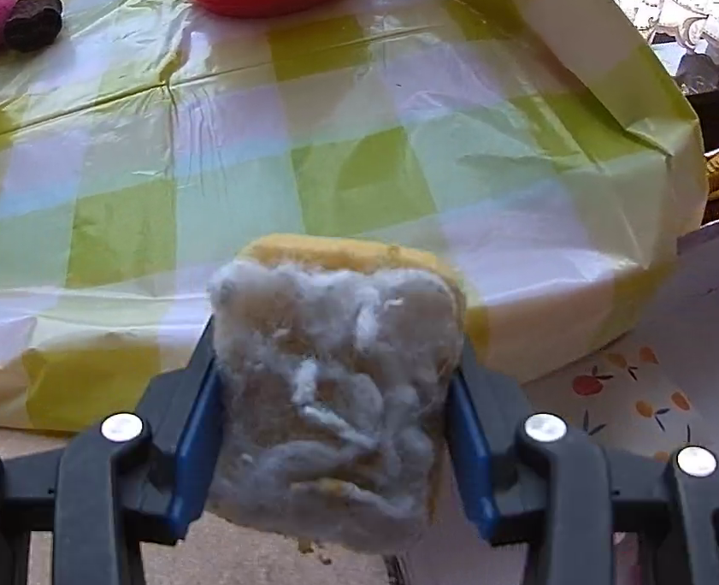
Where in the image do you see a green-checked plastic cover, and how far from the camera (in meters)?

column 327, row 139, 0.243 m

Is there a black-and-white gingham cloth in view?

No.

